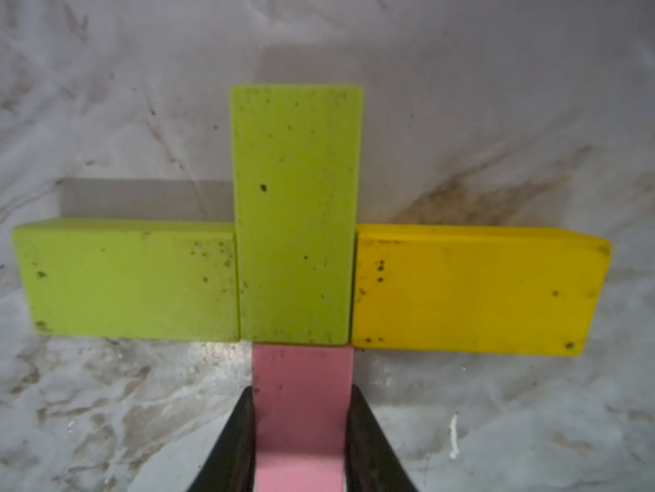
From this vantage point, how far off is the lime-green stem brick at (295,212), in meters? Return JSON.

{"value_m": 0.065}

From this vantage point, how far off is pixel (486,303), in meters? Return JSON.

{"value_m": 0.074}

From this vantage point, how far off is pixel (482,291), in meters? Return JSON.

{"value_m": 0.073}

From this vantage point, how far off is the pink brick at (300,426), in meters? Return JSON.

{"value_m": 0.081}

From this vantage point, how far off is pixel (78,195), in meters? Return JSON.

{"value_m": 0.076}

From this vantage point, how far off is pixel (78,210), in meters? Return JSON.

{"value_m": 0.078}

